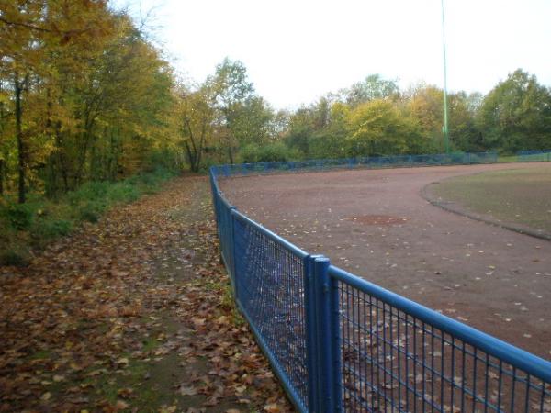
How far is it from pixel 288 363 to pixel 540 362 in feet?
9.05

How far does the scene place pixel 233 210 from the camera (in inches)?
245

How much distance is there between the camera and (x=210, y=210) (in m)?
17.7

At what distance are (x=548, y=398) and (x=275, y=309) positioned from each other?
2.42m

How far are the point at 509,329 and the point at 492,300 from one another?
1.06 m

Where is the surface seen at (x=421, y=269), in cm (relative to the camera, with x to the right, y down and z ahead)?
(260, 112, 810)

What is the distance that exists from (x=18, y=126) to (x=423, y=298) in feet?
46.9

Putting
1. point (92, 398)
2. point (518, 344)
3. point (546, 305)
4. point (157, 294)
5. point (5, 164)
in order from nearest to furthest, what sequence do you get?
point (92, 398)
point (518, 344)
point (546, 305)
point (157, 294)
point (5, 164)

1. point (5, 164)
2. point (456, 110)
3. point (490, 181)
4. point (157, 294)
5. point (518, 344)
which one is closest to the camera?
point (518, 344)

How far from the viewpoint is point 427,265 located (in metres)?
8.36

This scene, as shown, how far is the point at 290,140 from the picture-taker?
58969 mm

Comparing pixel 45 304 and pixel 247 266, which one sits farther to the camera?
pixel 45 304

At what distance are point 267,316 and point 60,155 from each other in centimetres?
2057

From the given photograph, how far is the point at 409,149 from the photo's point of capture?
5725 cm

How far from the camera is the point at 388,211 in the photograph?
16078 millimetres

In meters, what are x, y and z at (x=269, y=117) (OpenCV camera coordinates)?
(-0.85, -12.63, 64.56)

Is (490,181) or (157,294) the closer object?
(157,294)

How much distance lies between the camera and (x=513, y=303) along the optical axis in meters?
6.17

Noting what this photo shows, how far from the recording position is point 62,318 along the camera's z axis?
6223 millimetres

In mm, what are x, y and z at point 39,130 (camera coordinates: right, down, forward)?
(-8504, -2725, 16297)

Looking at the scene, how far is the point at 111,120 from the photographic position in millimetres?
23953

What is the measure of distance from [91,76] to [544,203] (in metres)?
19.2

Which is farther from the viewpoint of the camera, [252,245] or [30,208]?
[30,208]
